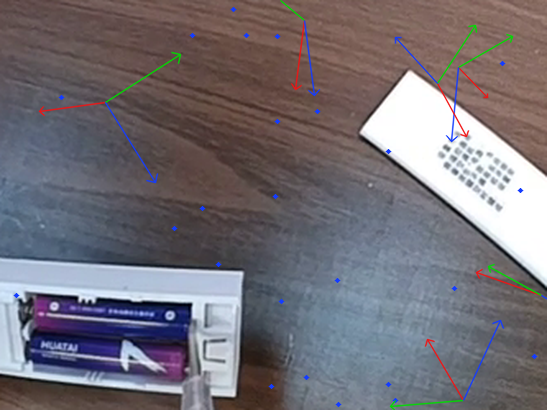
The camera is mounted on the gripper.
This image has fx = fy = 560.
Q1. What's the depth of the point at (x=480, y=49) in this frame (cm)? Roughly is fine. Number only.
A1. 19

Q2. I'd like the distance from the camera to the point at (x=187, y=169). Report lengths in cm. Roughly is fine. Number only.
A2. 18

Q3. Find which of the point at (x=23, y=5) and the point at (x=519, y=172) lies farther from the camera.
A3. point at (x=23, y=5)

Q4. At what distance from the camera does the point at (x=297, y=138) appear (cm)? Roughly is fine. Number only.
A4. 18

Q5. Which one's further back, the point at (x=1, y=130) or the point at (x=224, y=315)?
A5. point at (x=1, y=130)

